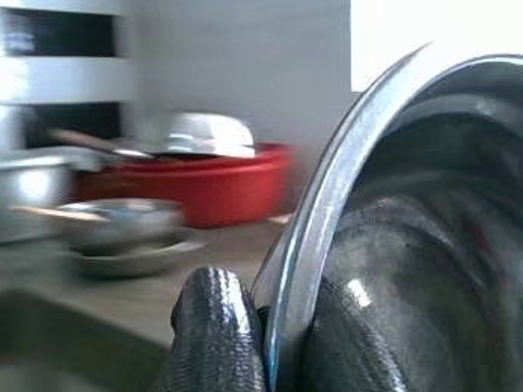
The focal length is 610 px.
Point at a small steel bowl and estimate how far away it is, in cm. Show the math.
Pixel: (131, 222)
Opposite edges: (62, 230), (182, 219)
Size in pixels = √((182 - 62)² + (230 - 219)²) = 121 px
True size ≈ 13.8 cm
Distance = focal length × true size / size in pixels = 610 × 13.8 / 121 = 69.6 cm
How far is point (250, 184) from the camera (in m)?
0.910
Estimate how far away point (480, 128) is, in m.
0.140
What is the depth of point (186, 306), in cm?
8.3
